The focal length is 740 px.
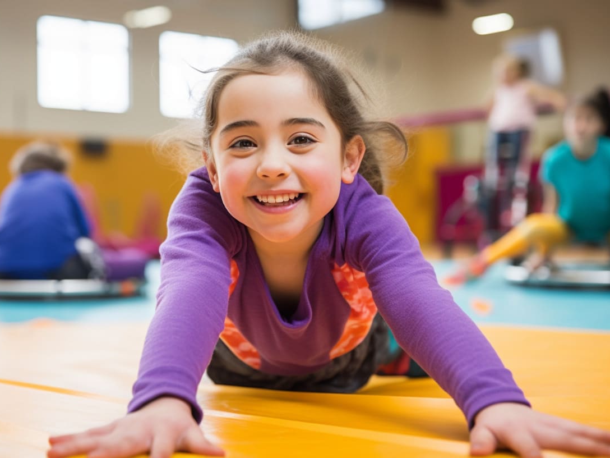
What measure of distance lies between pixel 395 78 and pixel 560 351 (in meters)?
12.7

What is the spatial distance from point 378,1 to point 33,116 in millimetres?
7075

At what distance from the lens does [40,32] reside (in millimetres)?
11395

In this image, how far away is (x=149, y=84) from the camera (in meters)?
12.4

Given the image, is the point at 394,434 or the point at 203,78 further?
the point at 203,78

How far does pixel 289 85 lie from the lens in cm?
118

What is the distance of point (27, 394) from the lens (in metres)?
1.42

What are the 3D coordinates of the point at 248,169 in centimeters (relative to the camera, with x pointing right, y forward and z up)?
(-9, 114, 9)

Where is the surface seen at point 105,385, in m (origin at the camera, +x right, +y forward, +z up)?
(-0.43, 1.58, -0.34)

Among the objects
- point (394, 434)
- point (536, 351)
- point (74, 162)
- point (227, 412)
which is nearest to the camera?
point (394, 434)

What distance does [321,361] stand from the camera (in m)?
1.50

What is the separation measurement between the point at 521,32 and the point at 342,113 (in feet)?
44.2

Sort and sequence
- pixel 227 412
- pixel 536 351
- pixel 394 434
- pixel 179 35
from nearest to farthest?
pixel 394 434 → pixel 227 412 → pixel 536 351 → pixel 179 35

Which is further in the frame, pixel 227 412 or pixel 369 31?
pixel 369 31

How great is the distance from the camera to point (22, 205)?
13.6 feet

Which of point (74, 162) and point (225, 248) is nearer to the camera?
point (225, 248)

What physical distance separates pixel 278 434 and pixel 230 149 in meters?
0.44

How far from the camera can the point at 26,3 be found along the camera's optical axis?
11284 millimetres

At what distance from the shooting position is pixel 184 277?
1127mm

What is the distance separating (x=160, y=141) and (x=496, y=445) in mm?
876

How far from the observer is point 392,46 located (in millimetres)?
14931

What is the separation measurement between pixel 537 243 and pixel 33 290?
2927 millimetres

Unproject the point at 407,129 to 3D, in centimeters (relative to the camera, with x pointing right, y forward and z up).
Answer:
(23, 170, 22)
